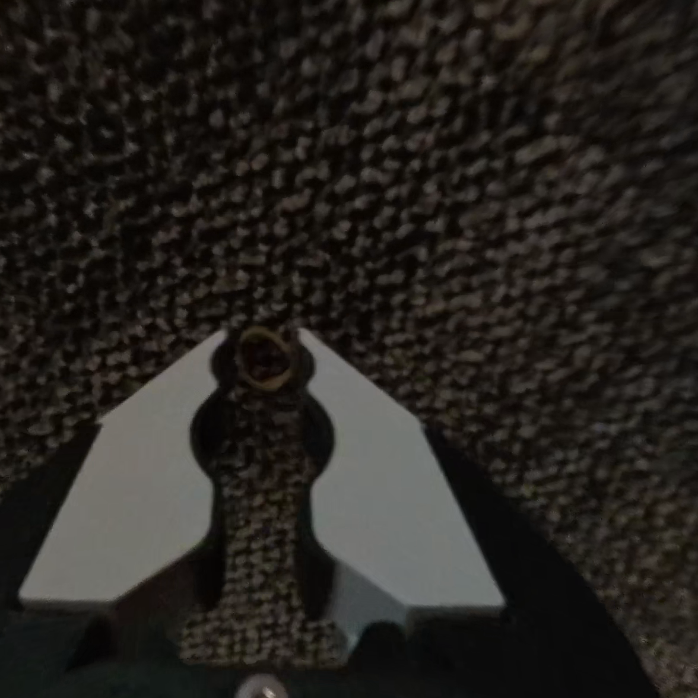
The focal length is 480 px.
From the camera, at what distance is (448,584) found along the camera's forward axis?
67mm

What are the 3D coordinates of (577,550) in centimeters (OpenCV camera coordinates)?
(8.2, 7.8, 19.6)

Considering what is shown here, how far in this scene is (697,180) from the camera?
15.8cm

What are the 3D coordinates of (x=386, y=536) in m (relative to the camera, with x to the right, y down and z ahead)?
(0.005, 0.029, 0.073)

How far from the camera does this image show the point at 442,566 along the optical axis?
0.070m

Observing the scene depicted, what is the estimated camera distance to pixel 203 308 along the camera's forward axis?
147 millimetres

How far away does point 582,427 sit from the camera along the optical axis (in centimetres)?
17.9

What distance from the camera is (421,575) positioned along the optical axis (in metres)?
0.068

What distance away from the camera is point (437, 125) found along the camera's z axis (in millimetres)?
142

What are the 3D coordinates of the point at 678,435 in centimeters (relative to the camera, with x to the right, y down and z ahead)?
(10.8, 3.1, 18.4)

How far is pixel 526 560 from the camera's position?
0.073 m

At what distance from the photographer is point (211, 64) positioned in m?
0.128
